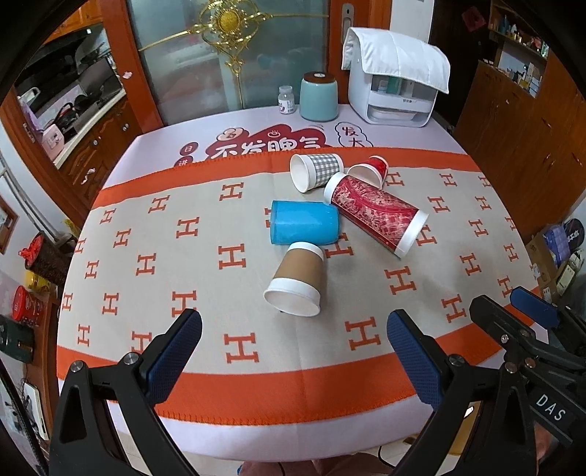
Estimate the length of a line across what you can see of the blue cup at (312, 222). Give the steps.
Actual size: about 10.9 cm
Opposite edges: (270, 222), (339, 223)
Size in pixels = sqrt((339 - 270)^2 + (223 - 222)^2) = 69 px
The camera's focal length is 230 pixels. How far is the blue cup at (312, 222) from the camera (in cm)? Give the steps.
Distance from the camera = focal length * actual size / size in pixels = 230 * 10.9 / 69 = 36.3 cm
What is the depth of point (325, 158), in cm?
41.8
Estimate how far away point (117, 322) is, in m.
0.319
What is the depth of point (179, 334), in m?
0.090
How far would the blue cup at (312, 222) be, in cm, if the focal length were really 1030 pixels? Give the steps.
Distance from the camera = focal length * actual size / size in pixels = 1030 * 10.9 / 69 = 162.7 cm
